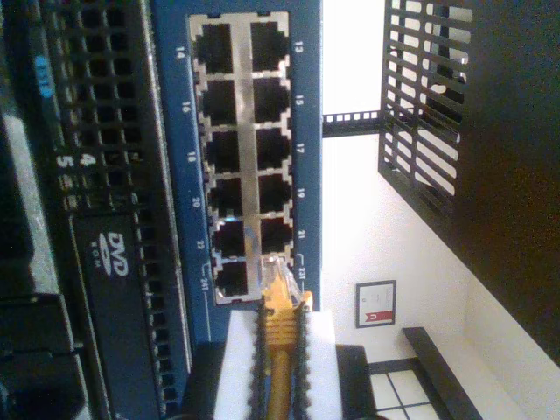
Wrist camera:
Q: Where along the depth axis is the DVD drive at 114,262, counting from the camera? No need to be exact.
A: Maybe 15 cm.
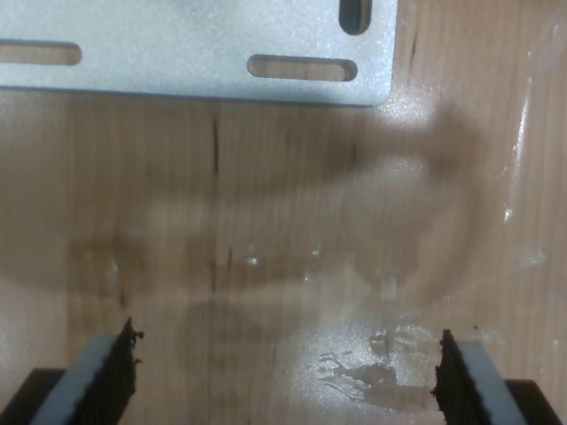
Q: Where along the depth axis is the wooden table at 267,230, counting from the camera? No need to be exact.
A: Maybe 16 cm.
